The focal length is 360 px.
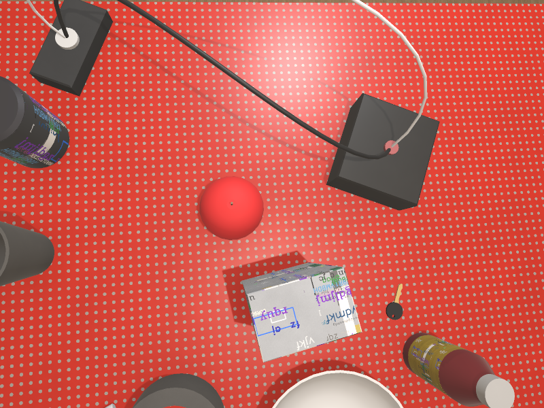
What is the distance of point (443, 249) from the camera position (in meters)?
0.506

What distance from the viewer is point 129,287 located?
17.93 inches

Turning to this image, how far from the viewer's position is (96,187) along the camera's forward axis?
1.534 ft

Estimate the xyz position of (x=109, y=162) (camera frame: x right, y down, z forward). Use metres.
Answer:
(-0.212, -0.054, 0.473)

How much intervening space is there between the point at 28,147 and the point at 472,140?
1.895ft

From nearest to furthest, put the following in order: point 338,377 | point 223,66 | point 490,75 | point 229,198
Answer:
point 223,66 → point 229,198 → point 338,377 → point 490,75

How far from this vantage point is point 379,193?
1.494ft

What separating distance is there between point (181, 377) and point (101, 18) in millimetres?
461

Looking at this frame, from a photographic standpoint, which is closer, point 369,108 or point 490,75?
point 369,108

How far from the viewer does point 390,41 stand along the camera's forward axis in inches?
21.28

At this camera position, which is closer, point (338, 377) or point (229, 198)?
point (229, 198)

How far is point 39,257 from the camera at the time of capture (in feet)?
1.344

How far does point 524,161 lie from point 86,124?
62.2 cm

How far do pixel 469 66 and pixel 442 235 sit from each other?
0.262 meters

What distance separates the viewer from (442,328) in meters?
0.491

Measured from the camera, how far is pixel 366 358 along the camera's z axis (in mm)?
475

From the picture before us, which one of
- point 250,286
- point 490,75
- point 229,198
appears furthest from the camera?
point 490,75

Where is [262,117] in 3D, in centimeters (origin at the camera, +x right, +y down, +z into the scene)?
(-1.3, -11.9, 50.3)

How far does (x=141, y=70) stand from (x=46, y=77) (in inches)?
4.46

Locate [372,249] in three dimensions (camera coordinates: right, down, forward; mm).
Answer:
(138, 63, 495)

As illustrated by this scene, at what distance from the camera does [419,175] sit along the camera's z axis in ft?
1.507

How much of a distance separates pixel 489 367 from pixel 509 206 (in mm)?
252
